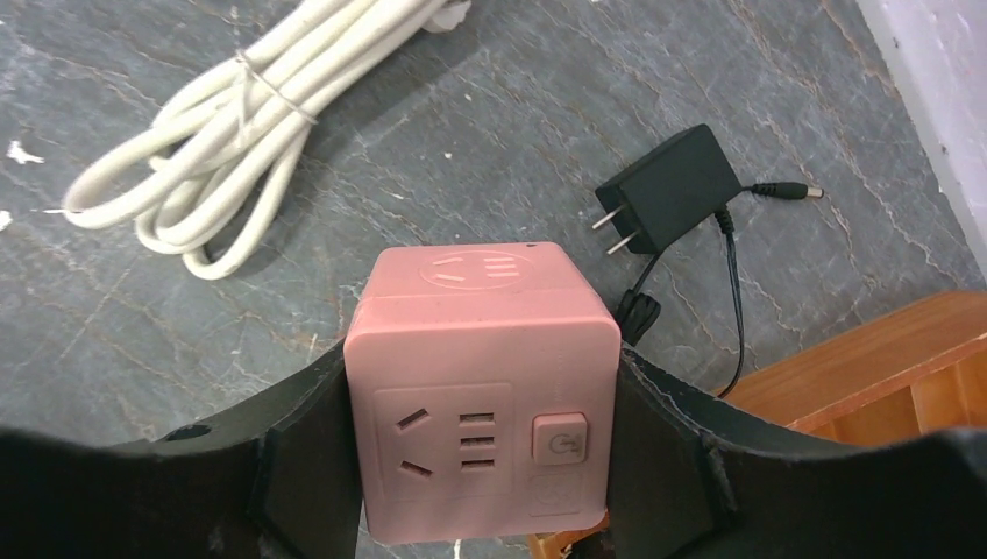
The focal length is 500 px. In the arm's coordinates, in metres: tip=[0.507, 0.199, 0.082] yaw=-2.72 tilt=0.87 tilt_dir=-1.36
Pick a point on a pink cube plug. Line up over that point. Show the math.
Pink cube plug: pixel (477, 303)
Spot straight below the gripper: (485, 337)
Gap right in the image ≈ -0.010 m
Gap up in the image ≈ 0.013 m
Image right, in the arm's axes = (cos(yaw), sin(yaw)) = (cos(-2.72), sin(-2.72)) = (-0.912, -0.409)
Image up, in the arm's axes = (-sin(yaw), cos(yaw)) = (0.409, -0.912)
Move = gap right * image right + gap up * image up = -0.010 * (-0.912, -0.409) + 0.013 * (0.409, -0.912) = (0.014, -0.008) m
Target = tip + move = (0.507, 0.199) + (0.014, -0.008) = (0.521, 0.191) m
Distance to move = sqrt(0.014^2 + (-0.008)^2) = 0.016 m
Lined up already (within 0.02 m)? 0.016 < 0.02, so yes
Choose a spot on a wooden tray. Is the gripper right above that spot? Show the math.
Wooden tray: pixel (863, 360)
Spot straight below the gripper: (485, 337)
Gap right in the image ≈ 0.186 m
Gap up in the image ≈ -0.022 m
Image right, in the arm's axes = (cos(yaw), sin(yaw)) = (cos(-2.72), sin(-2.72)) = (-0.912, -0.409)
Image up, in the arm's axes = (-sin(yaw), cos(yaw)) = (0.409, -0.912)
Move = gap right * image right + gap up * image up = 0.186 * (-0.912, -0.409) + (-0.022) * (0.409, -0.912) = (-0.179, -0.056) m
Target = tip + move = (0.507, 0.199) + (-0.179, -0.056) = (0.328, 0.143) m
Distance to move = sqrt((-0.179)^2 + (-0.056)^2) = 0.188 m
Lined up (within 0.02 m)? 0.188 >= 0.02, so no
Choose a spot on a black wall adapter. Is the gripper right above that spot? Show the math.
Black wall adapter: pixel (668, 192)
Spot straight below the gripper: (485, 337)
Gap right in the image ≈ 0.086 m
Gap up in the image ≈ 0.051 m
Image right, in the arm's axes = (cos(yaw), sin(yaw)) = (cos(-2.72), sin(-2.72)) = (-0.912, -0.409)
Image up, in the arm's axes = (-sin(yaw), cos(yaw)) = (0.409, -0.912)
Move = gap right * image right + gap up * image up = 0.086 * (-0.912, -0.409) + 0.051 * (0.409, -0.912) = (-0.058, -0.082) m
Target = tip + move = (0.507, 0.199) + (-0.058, -0.082) = (0.449, 0.117) m
Distance to move = sqrt((-0.058)^2 + (-0.082)^2) = 0.100 m
Lined up (within 0.02 m)? 0.100 >= 0.02, so no
